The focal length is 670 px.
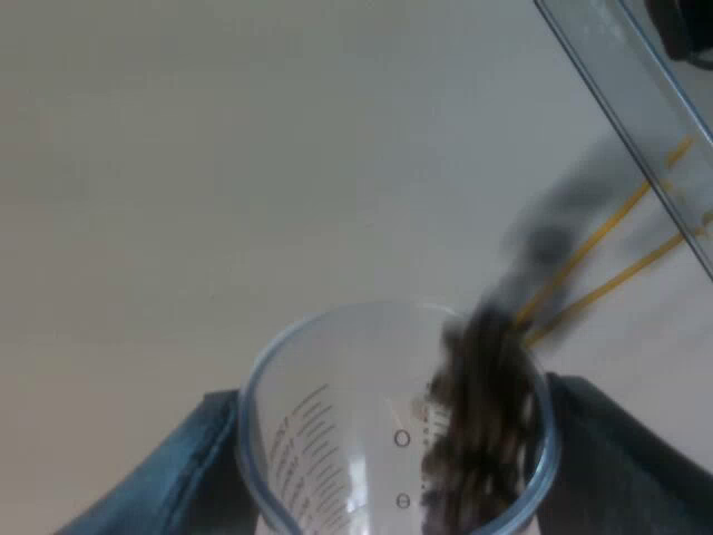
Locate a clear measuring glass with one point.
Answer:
(334,435)

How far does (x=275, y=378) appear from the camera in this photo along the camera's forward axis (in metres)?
0.126

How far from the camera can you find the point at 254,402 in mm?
112

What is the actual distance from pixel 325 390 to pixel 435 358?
0.024 metres

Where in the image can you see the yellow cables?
(607, 227)

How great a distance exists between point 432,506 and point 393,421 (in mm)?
23

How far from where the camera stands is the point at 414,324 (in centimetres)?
13.6

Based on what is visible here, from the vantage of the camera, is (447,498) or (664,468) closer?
(664,468)

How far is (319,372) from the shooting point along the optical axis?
0.453ft

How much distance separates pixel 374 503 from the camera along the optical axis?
16.1cm

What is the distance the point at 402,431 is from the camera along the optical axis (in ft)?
0.499

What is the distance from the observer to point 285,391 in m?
0.130

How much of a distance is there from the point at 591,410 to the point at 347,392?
0.058 metres

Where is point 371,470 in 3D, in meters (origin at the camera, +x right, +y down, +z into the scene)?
(0.001, 0.043, 0.156)

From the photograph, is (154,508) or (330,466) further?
(330,466)

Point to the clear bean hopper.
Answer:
(624,100)

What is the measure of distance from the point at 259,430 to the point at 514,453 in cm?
4.7

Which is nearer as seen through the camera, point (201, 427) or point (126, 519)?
point (126, 519)

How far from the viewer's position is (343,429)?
0.487ft

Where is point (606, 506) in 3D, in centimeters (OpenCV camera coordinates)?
(3.0, 2.7, 8.4)
